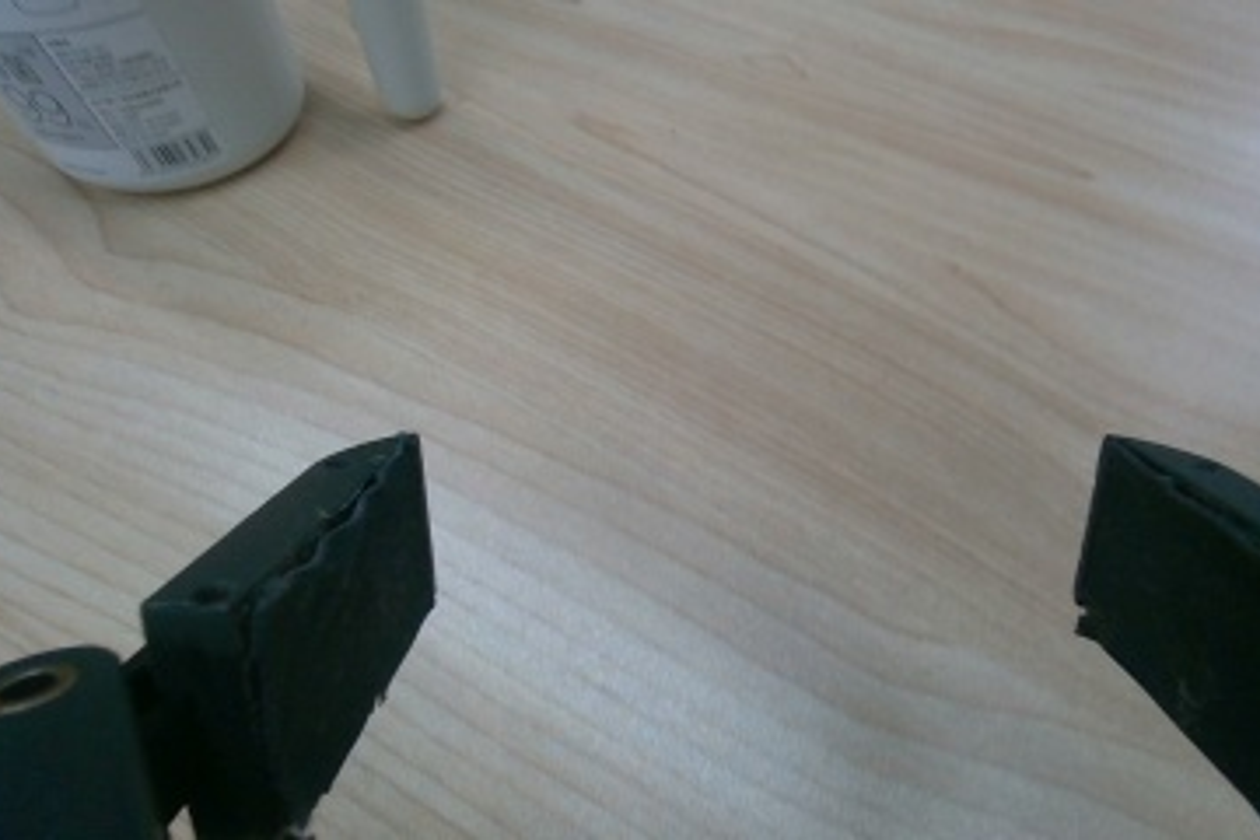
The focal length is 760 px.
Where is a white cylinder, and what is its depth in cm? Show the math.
Location: (393, 57)
Endpoints: (367, 64), (433, 51)
Span in pixels = sqrt((433 - 367)^2 + (64 - 51)^2) = 67 px
Physical span ≈ 1.8 cm
Distance from the camera = focal length * physical span / span in pixels = 760 * 1.8 / 67 = 20.4 cm
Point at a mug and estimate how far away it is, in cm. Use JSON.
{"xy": [134, 82], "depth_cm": 17.3}
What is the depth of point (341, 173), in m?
0.210
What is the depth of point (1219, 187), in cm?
22.2
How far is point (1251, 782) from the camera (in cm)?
6.8
